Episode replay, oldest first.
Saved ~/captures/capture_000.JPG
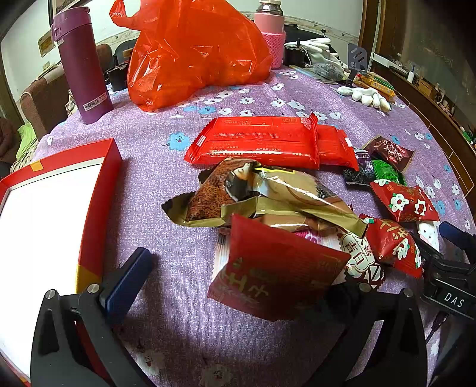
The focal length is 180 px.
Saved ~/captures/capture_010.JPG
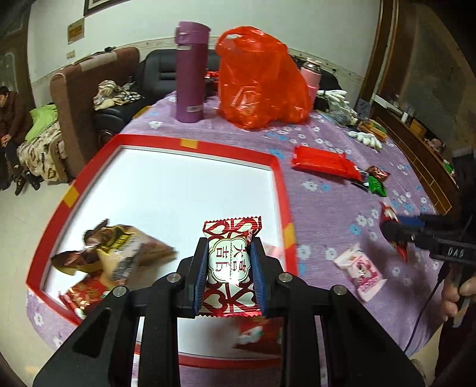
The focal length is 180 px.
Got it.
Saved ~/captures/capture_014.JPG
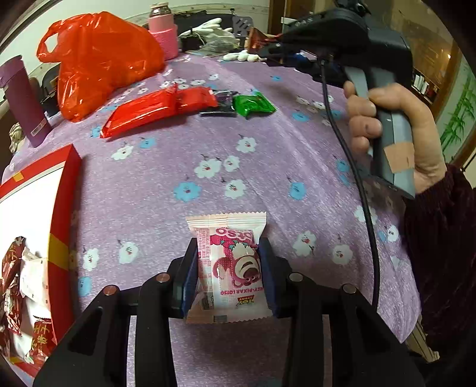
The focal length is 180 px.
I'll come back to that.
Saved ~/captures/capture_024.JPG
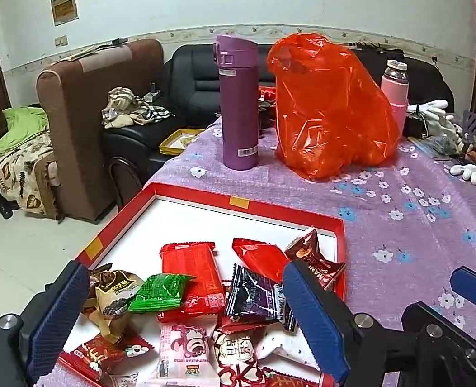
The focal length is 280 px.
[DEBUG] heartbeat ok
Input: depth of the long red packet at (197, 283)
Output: Its depth is about 23.3 cm.
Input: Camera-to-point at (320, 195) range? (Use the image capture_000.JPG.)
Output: The camera is 8.6 cm from the point at (320, 195).
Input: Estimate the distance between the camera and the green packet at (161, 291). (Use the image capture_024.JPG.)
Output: Somewhere near 20.3 cm.
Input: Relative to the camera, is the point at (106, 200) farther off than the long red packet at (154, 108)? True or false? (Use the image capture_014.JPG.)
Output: false
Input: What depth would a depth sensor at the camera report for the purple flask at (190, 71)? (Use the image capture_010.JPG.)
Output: Roughly 28.7 cm from the viewpoint.
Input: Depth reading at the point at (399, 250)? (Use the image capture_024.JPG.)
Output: Around 31.4 cm.
